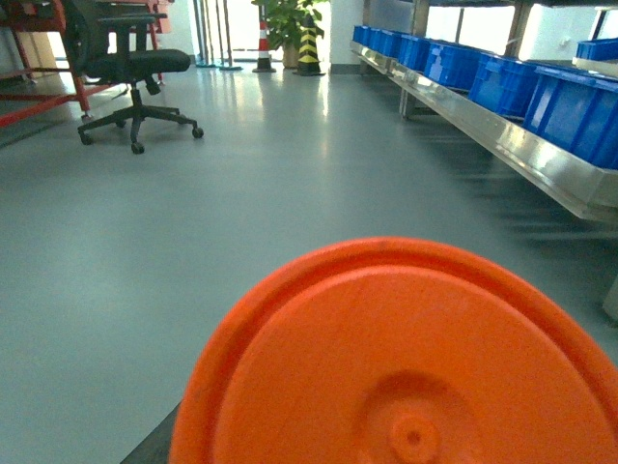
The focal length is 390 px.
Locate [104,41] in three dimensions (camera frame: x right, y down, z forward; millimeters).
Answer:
(-1079, -1022, 1976)

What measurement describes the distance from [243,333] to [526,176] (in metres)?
1.10

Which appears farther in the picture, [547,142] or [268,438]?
[547,142]

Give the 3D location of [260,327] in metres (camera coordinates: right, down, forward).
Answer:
(-0.011, 0.018, 0.079)

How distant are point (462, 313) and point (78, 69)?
2.31m

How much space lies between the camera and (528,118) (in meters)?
1.05

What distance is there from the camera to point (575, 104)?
2.898 feet

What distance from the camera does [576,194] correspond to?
0.82 metres

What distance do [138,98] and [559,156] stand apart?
2.08 meters

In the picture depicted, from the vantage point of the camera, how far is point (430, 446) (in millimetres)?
72

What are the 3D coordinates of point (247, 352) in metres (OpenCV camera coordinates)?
(-0.014, 0.023, 0.078)

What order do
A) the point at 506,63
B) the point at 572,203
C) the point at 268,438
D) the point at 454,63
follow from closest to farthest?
the point at 268,438 → the point at 572,203 → the point at 506,63 → the point at 454,63

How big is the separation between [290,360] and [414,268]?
0.03m

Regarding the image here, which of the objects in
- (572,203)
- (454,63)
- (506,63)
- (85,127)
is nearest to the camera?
(572,203)

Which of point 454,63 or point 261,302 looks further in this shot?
point 454,63

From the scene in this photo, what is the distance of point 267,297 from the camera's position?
0.08 meters

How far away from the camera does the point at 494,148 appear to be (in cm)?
115.8

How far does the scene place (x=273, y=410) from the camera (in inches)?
2.97

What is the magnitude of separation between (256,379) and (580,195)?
37.12 inches

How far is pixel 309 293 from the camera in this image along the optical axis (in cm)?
8.0

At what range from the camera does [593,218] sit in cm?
84.4

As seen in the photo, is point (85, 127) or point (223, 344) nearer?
point (223, 344)

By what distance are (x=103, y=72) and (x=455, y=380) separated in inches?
87.81
